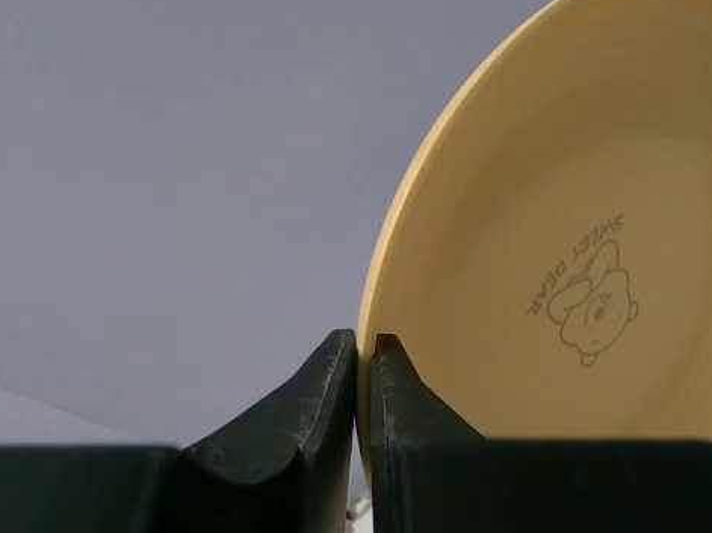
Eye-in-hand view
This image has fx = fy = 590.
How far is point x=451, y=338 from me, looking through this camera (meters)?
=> roughly 0.180 m
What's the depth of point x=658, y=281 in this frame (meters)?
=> roughly 0.204 m
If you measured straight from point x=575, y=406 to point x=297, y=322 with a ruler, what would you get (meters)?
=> roughly 0.422 m
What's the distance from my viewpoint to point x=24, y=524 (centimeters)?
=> roughly 3.2 cm
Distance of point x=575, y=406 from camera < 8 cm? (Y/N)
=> N
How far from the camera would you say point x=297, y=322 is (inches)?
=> roughly 23.9 in
